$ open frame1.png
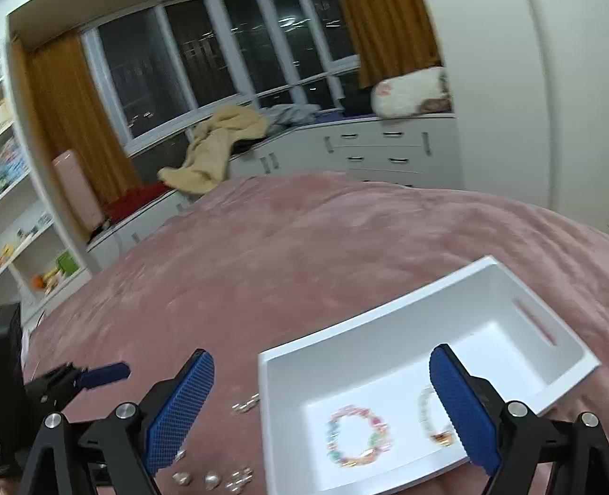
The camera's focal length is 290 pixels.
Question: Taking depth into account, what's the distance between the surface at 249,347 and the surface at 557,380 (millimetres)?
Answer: Best guess: 419 mm.

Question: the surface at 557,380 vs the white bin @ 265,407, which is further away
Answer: The white bin @ 265,407 is more distant.

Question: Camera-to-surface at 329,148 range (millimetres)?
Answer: It's 2034 mm away.

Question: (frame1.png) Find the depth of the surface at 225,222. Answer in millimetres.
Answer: 790 mm from the camera.

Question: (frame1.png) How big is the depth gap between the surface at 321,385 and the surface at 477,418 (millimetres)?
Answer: The surface at 321,385 sits 256 mm further back.

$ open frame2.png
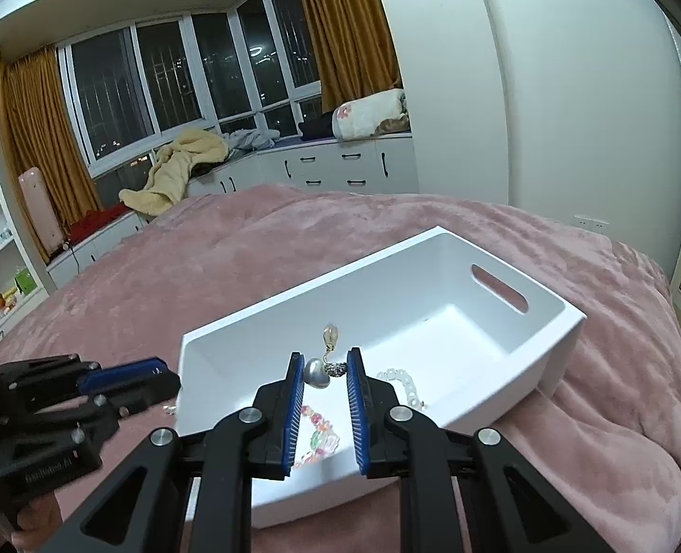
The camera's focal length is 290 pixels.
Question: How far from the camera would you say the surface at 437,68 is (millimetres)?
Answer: Maybe 790 mm.

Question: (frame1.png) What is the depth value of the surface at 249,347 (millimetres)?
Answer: Close to 441 mm.

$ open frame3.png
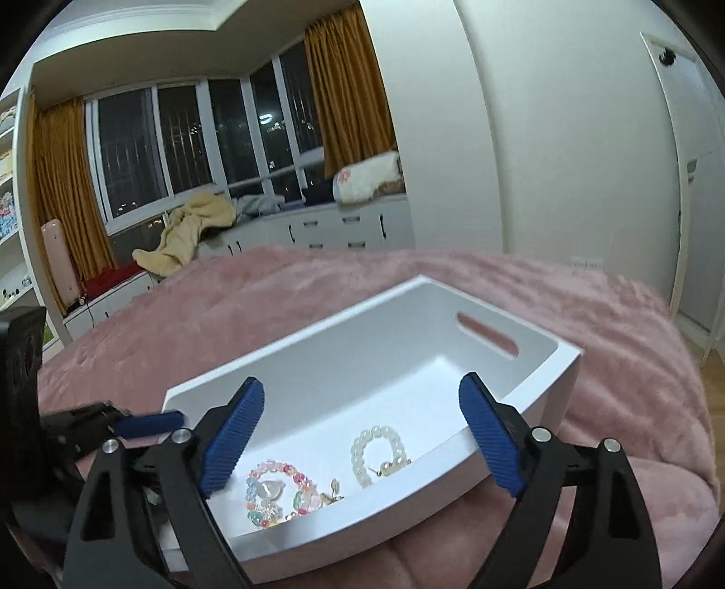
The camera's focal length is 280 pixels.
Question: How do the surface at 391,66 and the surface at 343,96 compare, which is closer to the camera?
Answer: That's the surface at 391,66.

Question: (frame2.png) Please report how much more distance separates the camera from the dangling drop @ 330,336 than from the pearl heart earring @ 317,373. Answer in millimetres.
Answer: Approximately 25 mm.

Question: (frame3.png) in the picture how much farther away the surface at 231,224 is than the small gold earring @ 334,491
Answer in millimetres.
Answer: Around 1736 mm, I think.

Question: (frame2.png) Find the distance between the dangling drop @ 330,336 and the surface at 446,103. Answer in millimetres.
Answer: I'd say 1042 mm.

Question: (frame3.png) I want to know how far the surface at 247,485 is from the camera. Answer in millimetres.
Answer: Maybe 205 mm.

